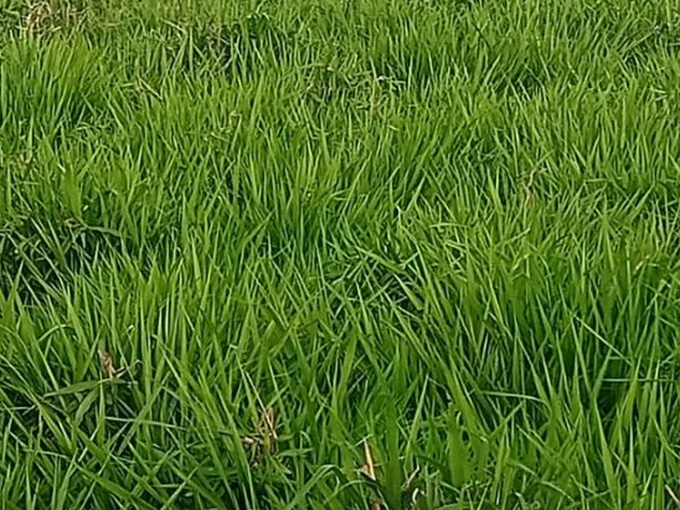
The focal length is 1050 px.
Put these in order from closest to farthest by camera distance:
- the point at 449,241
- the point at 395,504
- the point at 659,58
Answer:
the point at 395,504
the point at 449,241
the point at 659,58

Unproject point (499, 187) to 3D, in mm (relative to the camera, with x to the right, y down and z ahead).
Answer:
(391, -164, 2545)

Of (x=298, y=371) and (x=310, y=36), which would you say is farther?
(x=310, y=36)

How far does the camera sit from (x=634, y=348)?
65.7 inches

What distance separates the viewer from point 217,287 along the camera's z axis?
1.92 meters

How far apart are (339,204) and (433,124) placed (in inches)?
24.4

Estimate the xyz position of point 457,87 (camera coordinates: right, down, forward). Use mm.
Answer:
(373, -528, 3321)

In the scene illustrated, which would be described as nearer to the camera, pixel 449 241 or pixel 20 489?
pixel 20 489

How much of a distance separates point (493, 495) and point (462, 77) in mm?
2493

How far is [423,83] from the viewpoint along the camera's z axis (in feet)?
11.8

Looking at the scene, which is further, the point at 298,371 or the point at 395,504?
the point at 298,371

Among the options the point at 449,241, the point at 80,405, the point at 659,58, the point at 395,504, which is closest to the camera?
the point at 395,504

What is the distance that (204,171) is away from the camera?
2541mm

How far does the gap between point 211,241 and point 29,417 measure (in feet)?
2.13

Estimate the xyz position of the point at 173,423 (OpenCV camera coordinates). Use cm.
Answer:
(-24, 25, 154)

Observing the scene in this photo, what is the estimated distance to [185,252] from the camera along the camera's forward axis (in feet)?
6.79

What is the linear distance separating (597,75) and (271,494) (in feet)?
8.72

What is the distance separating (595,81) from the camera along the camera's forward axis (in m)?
3.51

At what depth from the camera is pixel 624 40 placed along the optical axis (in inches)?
168

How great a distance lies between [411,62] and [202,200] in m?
1.63

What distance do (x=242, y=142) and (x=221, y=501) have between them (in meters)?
1.55

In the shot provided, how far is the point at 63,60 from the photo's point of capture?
3.53 m

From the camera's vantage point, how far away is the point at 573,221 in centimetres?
221
